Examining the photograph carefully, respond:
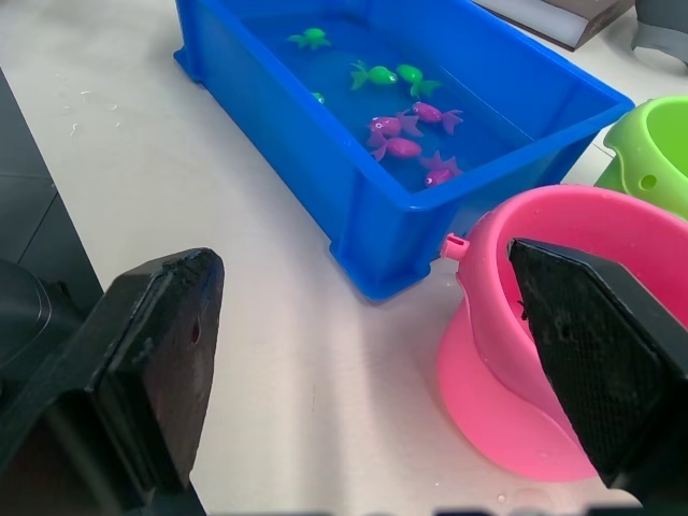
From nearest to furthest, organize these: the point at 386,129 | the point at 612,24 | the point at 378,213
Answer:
the point at 378,213
the point at 386,129
the point at 612,24

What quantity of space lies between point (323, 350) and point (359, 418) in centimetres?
3.9

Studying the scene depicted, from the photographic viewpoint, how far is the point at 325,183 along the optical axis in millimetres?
237

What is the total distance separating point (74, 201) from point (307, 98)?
0.537 feet

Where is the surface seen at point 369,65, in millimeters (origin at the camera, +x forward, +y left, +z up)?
(366, -22, 166)

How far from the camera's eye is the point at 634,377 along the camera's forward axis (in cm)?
5.9

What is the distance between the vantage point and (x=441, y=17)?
1.116 ft

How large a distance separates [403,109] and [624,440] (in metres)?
0.310

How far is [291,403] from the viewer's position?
0.667 feet

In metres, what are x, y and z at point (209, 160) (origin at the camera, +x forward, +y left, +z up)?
(0.296, 0.095, 0.066)

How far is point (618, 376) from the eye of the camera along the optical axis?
0.204ft

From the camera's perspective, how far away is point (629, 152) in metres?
0.214

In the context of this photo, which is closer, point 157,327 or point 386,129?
point 157,327

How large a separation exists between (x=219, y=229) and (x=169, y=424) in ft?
0.685

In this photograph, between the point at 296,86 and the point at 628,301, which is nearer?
the point at 628,301

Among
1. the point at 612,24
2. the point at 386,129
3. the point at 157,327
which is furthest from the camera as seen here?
the point at 612,24

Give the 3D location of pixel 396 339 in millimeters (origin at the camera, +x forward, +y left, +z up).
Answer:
(228, -28, -45)

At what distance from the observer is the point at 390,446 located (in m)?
0.197

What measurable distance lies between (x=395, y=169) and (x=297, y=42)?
0.569 feet

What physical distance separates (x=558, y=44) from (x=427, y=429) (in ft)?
1.560

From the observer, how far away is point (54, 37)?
0.370 m

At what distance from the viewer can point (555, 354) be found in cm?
8.0

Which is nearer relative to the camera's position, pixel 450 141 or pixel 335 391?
pixel 335 391
